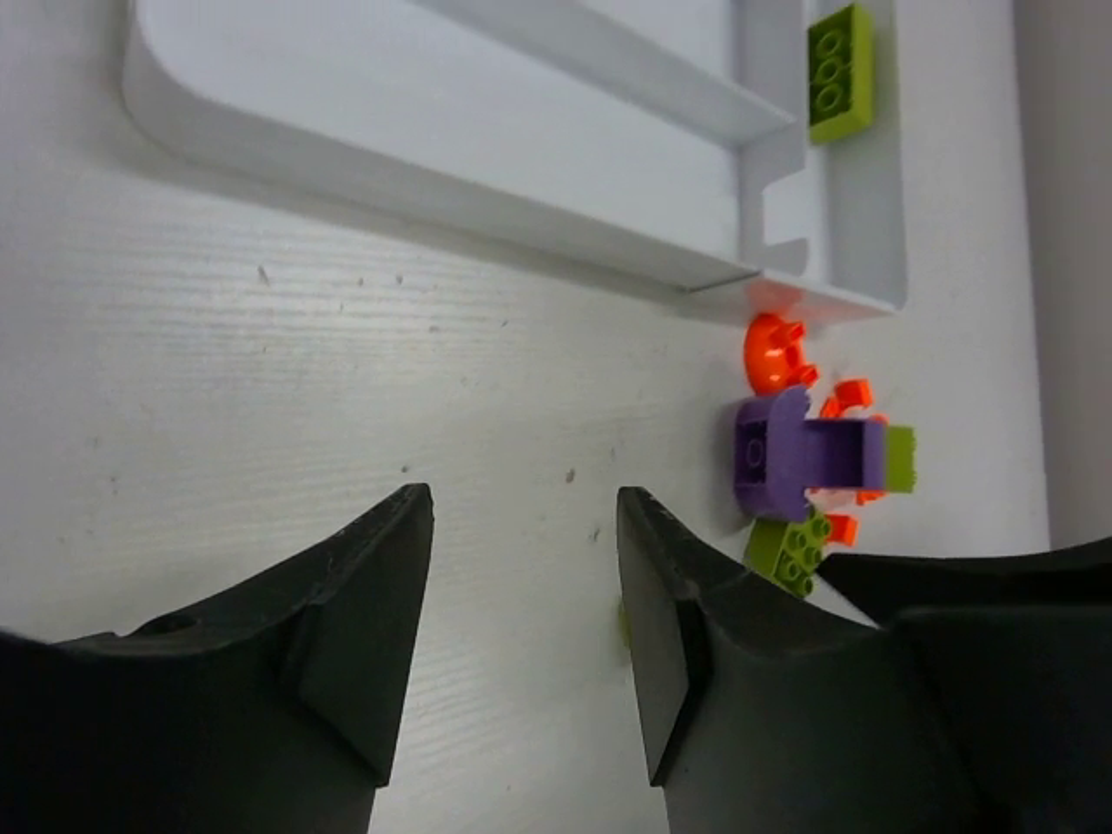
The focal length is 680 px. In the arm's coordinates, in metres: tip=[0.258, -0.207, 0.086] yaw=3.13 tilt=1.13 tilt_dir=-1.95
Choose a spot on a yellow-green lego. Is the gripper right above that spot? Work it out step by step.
Yellow-green lego: at (840, 42)
Where the gripper would land: (378, 502)
Gap right in the picture ≈ 0.243 m
Gap up in the picture ≈ 0.248 m
Picture right, in the arm's axes = (cos(yaw), sin(yaw)) = (cos(3.13), sin(3.13)) = (-1.000, 0.012)
Picture up, in the arm's axes = (-sin(yaw), cos(yaw)) = (-0.012, -1.000)
Move = gap right × picture right + gap up × picture up = 0.243 × (-1.000, 0.012) + 0.248 × (-0.012, -1.000) = (-0.246, -0.245) m
Target = tip + move = (0.258, -0.207) + (-0.246, -0.245) = (0.012, -0.452) m
Length of the move = √((-0.246)² + (-0.245)²) = 0.347 m
Lined up (within 0.02 m)? 0.347 ≥ 0.02, so no
